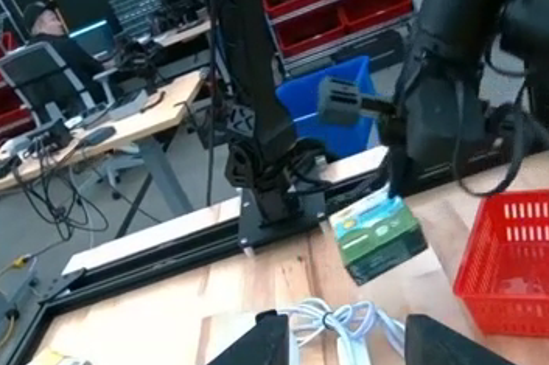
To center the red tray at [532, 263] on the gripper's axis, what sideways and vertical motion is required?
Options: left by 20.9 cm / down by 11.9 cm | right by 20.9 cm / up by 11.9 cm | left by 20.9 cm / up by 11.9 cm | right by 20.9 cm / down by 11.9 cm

right by 20.9 cm / down by 11.9 cm

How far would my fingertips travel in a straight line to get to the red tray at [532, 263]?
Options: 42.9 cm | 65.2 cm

42.9 cm

